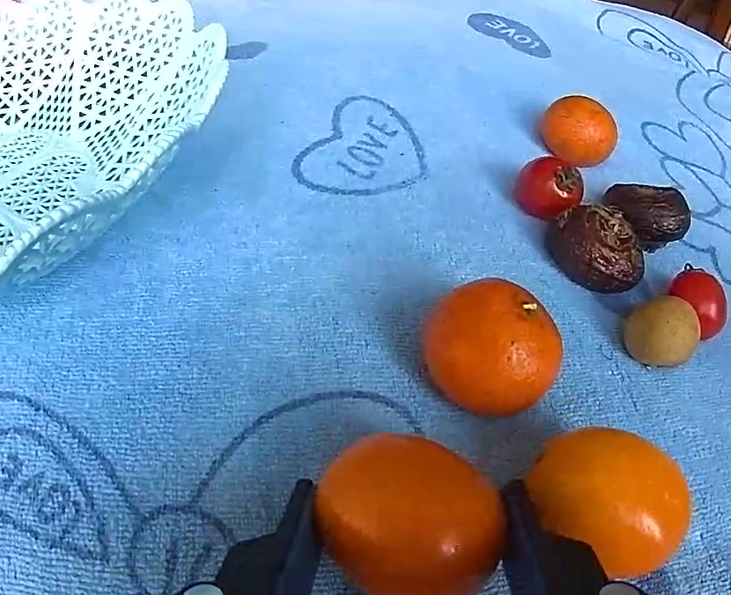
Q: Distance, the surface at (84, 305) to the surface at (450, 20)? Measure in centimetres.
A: ~35.1 centimetres
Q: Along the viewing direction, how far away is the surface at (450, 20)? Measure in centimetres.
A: ~38.7 centimetres
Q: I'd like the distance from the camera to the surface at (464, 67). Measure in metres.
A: ~0.322 metres
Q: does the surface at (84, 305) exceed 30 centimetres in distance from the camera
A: No
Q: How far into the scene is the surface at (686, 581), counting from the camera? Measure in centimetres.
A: ~11.7 centimetres
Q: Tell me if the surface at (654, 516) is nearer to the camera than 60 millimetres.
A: No
